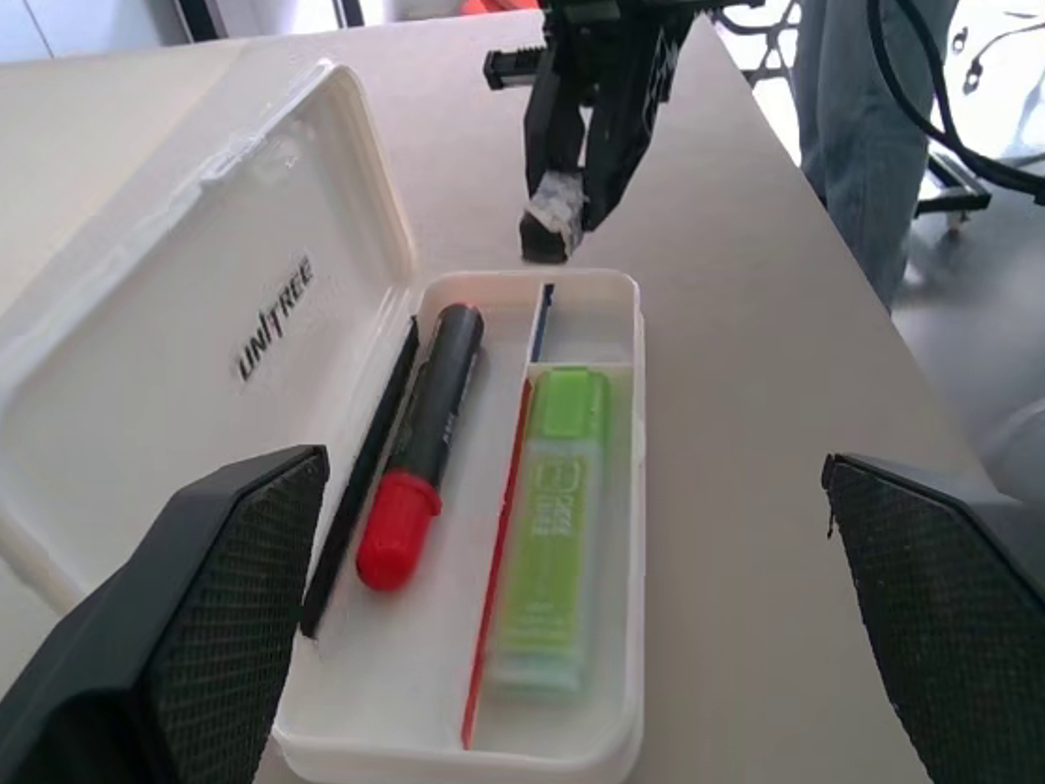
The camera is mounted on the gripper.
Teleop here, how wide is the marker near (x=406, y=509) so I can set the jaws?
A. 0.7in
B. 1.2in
A.
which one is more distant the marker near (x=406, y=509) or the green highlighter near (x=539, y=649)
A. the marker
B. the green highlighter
A.
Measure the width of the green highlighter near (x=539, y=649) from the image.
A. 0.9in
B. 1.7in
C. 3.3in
A.
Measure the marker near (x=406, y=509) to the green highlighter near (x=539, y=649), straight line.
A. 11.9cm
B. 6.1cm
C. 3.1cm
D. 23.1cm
B.
